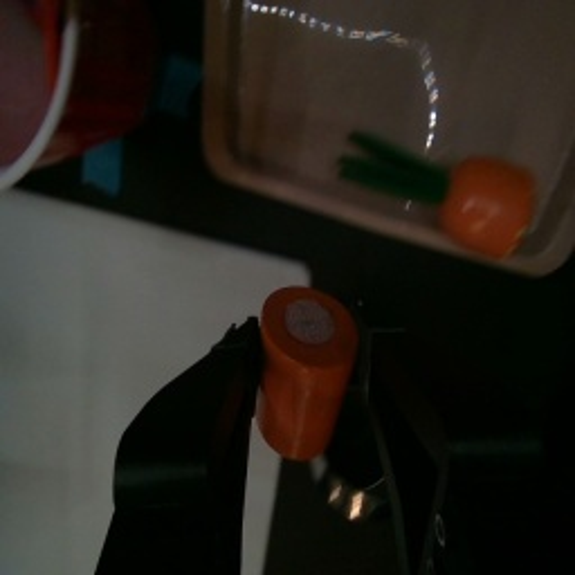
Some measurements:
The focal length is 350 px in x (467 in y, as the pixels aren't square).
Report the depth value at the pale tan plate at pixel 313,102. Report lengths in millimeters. 217 mm
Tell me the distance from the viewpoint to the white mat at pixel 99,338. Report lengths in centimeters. 25.6 cm
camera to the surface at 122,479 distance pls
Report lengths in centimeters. 7.0 cm
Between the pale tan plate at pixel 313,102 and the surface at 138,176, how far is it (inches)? 4.7 in
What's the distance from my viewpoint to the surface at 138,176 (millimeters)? 231 mm
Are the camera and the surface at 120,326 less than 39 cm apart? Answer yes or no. yes
